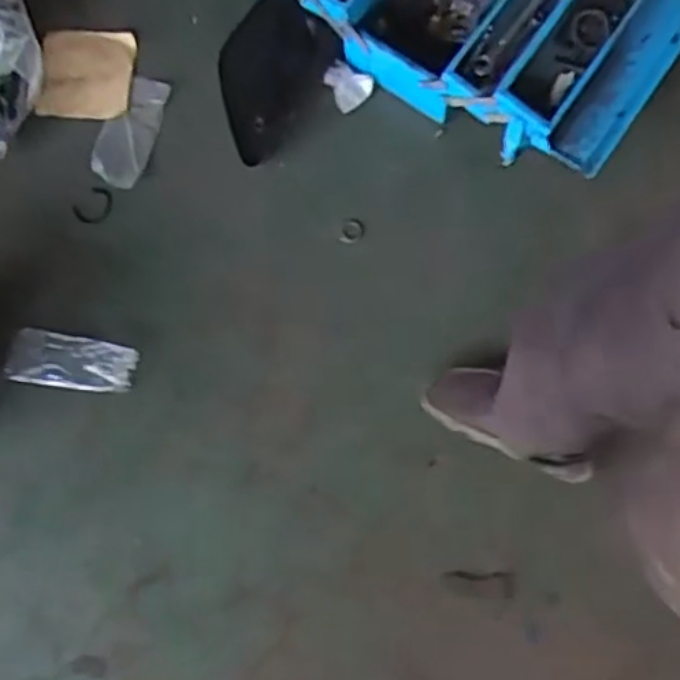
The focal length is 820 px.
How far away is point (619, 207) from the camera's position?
1.222 m

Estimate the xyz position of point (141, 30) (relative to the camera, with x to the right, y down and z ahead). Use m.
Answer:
(-0.311, -0.486, 1.318)

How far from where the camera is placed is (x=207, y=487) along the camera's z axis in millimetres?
1174

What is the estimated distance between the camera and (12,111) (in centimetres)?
125.0

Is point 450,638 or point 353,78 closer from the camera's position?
point 450,638

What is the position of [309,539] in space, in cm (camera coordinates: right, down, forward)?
(-4.3, 28.6, 115.9)

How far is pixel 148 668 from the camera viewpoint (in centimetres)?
114.3

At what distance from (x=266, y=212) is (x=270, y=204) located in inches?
0.56

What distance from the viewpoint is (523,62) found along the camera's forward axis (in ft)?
3.823

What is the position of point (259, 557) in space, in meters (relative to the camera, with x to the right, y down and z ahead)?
(-0.114, 0.308, 1.151)

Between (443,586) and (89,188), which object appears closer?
(443,586)

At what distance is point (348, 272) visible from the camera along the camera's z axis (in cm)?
130.1

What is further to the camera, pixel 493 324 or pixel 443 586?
pixel 493 324

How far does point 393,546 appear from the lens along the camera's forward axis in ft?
3.803

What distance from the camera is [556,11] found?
1190 mm

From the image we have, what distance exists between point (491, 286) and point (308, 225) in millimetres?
303

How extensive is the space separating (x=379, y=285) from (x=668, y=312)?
72.5 cm

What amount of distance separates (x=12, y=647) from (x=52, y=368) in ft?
1.306

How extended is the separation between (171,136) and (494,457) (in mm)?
702

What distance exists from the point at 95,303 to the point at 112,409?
0.163 m

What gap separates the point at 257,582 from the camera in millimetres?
1146
